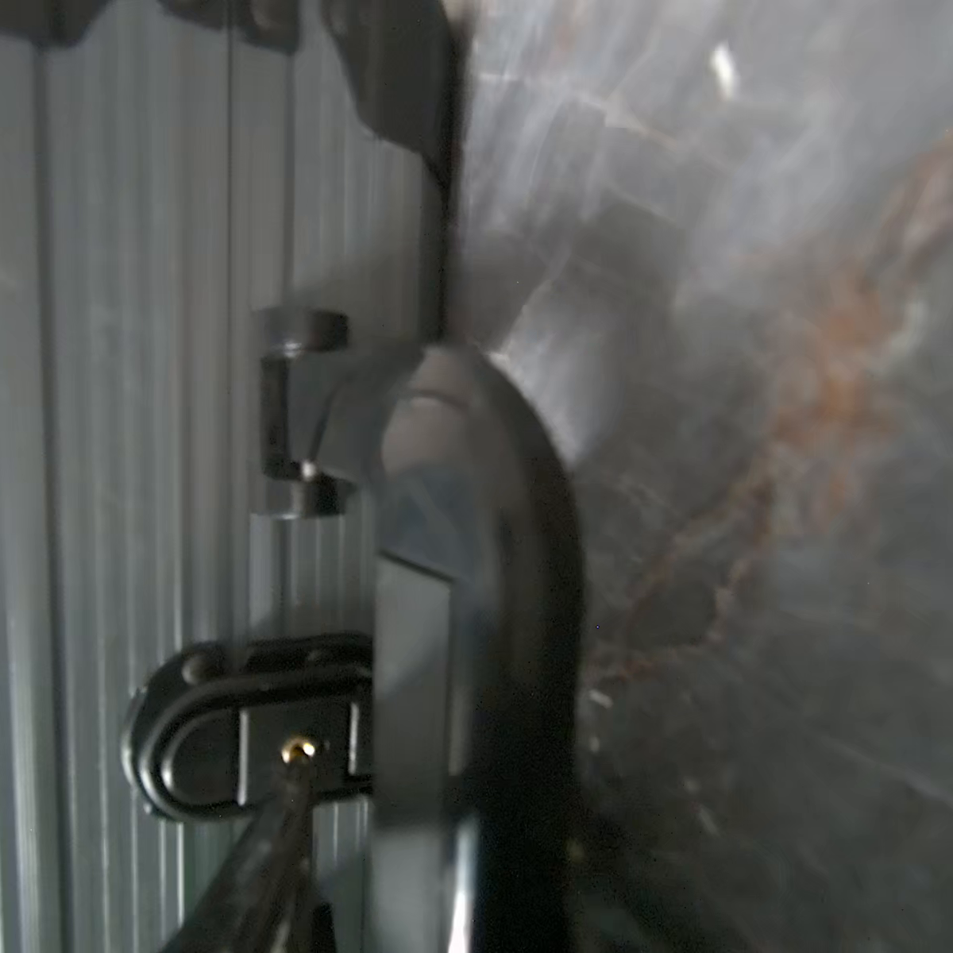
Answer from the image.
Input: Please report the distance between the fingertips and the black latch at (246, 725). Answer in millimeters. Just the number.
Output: 35
